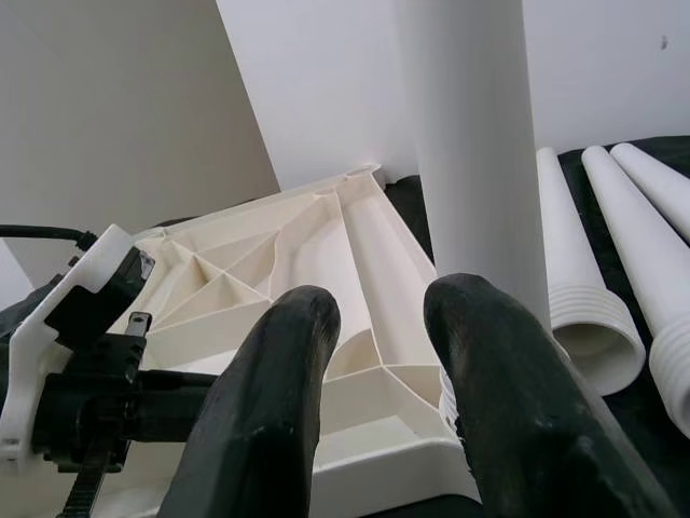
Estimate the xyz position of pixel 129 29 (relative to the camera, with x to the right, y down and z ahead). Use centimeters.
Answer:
(-42.3, -43.6, 84.5)

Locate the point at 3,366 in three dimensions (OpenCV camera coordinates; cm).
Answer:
(-13.9, 4.6, 17.6)

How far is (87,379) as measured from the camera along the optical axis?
0.19 metres

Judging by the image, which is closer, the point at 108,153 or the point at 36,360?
the point at 36,360

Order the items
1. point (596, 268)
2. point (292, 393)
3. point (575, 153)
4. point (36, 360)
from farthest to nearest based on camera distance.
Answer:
point (575, 153), point (596, 268), point (36, 360), point (292, 393)

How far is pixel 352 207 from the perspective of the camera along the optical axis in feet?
1.88

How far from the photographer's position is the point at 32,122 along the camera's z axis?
0.83 m

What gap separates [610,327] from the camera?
0.690 ft

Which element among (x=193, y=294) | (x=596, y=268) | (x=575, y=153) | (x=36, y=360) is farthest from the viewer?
(x=575, y=153)

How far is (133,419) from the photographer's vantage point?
20.4 cm

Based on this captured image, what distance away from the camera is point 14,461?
182mm

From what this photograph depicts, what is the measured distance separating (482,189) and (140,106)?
2.947 ft

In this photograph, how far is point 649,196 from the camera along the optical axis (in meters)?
0.36

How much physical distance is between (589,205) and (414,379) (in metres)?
0.30

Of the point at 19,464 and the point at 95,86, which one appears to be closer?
the point at 19,464

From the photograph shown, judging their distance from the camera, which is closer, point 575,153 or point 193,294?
point 193,294

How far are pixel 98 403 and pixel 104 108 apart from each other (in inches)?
32.69

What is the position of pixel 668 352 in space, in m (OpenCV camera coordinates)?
(0.133, 0.041, 0.180)

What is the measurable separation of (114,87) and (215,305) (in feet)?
2.25

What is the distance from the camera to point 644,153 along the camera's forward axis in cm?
44.1

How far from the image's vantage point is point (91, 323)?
185 millimetres

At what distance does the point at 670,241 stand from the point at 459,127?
217 mm
